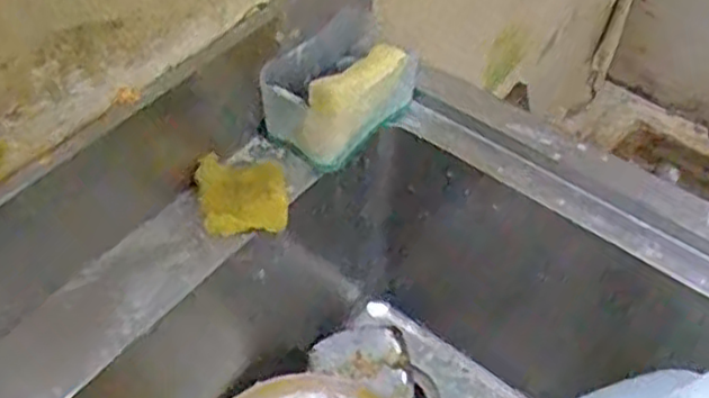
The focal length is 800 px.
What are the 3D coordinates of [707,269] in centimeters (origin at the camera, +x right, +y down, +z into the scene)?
(28.8, 5.7, 65.6)

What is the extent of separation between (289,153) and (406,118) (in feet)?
0.387

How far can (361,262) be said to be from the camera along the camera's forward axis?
0.929 m

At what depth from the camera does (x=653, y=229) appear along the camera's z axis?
682 millimetres

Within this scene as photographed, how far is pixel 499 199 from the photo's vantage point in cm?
74.1

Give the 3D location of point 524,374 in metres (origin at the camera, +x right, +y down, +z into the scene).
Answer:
(0.188, 0.195, 0.885)

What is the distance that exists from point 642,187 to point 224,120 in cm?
38.0

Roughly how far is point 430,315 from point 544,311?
153mm

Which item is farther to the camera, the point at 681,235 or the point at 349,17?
the point at 349,17

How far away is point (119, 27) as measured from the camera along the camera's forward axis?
55.7 cm

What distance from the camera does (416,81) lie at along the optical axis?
75.9 centimetres

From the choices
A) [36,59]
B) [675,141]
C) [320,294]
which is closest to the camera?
[36,59]

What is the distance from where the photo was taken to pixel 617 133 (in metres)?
1.880

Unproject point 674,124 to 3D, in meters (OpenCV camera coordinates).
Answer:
(0.734, -0.171, 1.839)

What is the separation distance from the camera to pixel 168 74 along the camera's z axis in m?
0.613

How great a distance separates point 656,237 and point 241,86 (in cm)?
38.7

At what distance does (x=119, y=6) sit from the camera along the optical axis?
54.7 centimetres

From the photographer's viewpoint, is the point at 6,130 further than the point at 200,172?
No

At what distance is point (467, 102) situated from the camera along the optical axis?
75.4 centimetres

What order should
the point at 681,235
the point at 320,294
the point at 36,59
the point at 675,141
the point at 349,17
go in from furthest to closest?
the point at 675,141 > the point at 320,294 > the point at 349,17 > the point at 681,235 > the point at 36,59

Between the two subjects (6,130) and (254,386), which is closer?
(6,130)

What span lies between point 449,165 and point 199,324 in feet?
1.083

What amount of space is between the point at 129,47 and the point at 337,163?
0.683ft
